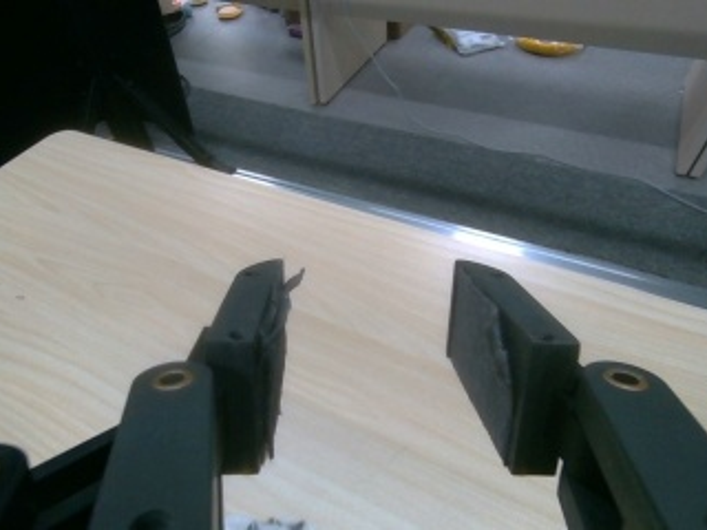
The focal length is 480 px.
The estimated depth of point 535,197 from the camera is 134.9 centimetres.
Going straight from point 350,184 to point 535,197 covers 51.8 centimetres.
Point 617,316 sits 34.7 centimetres from the camera.
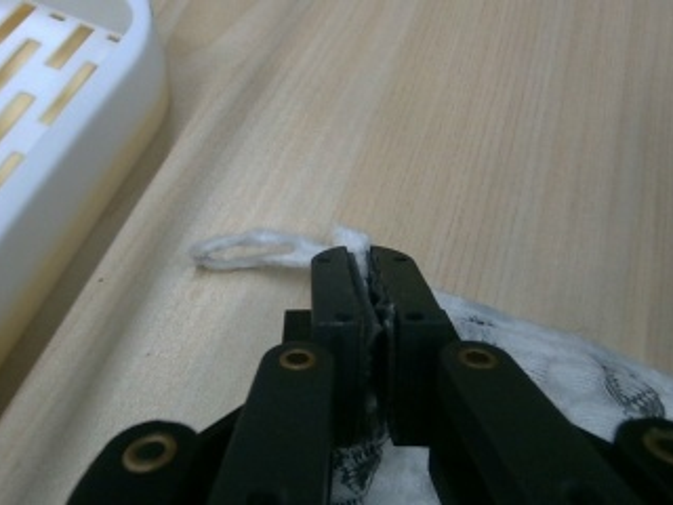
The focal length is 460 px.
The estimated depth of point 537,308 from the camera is 12.1 centimetres.
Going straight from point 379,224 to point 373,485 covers 6.5 centimetres.
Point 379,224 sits 12.5 centimetres from the camera.
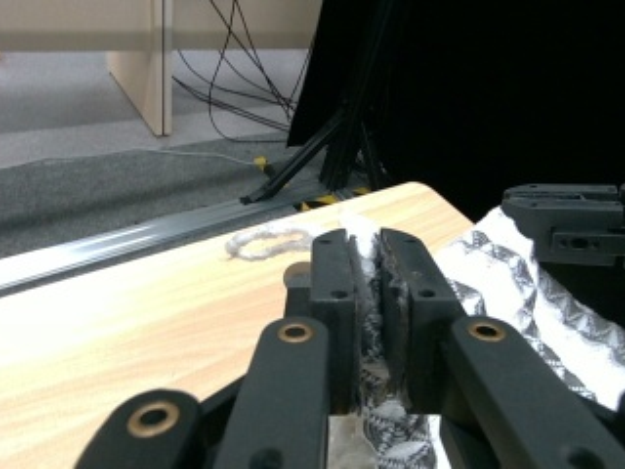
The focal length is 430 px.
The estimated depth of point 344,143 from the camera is 140.5 centimetres.
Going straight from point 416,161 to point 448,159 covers 12.0 centimetres.
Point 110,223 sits 121.7 centimetres from the camera.
